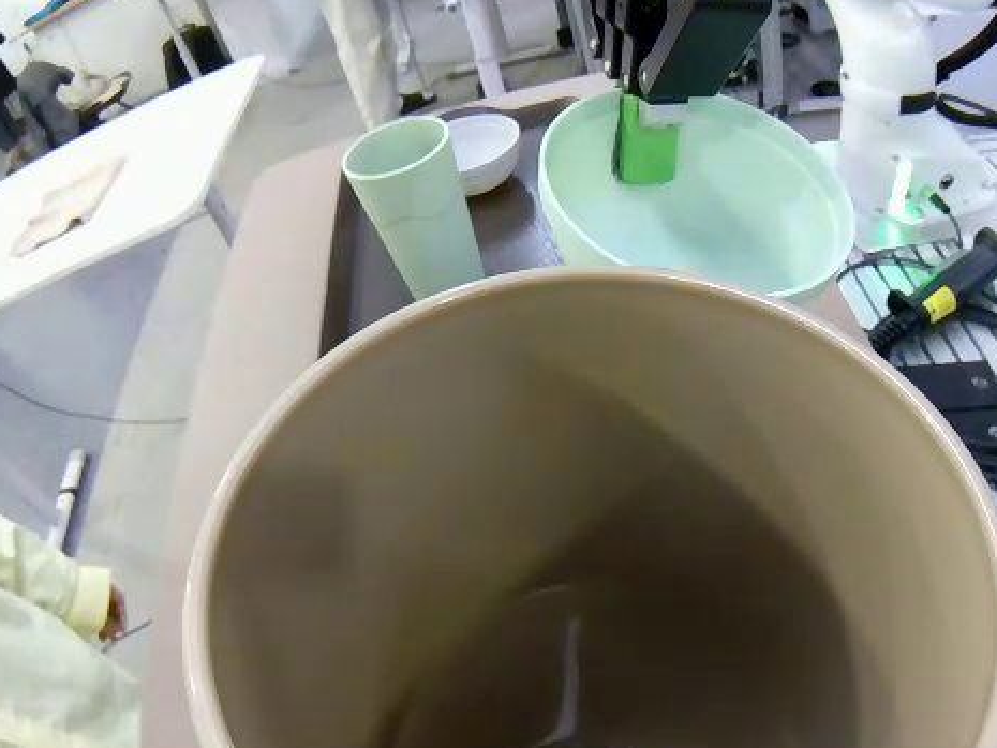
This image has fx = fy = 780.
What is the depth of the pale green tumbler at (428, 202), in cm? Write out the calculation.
Real span: about 7.4 cm
Edges: (371, 221), (461, 192)
Apparent span = sqrt((461 - 371)^2 + (221 - 192)^2) = 95 px
Distance = focal length * real span / apparent span = 780 * 7.4 / 95 = 60.8 cm
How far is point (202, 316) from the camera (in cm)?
236.5
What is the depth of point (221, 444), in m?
0.64
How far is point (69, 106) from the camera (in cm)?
281.6
